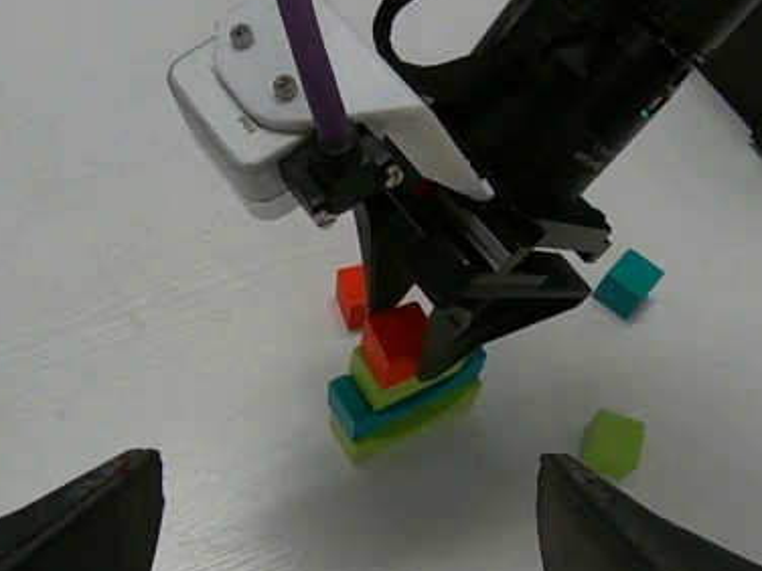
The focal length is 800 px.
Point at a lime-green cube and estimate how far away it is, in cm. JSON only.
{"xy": [613, 438], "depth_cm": 40.4}
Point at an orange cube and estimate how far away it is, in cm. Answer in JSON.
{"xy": [396, 333], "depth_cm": 34.0}
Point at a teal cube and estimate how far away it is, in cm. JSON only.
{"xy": [635, 276], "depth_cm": 44.8}
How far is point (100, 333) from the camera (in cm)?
43.0
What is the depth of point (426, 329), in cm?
30.9
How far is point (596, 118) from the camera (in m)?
0.235
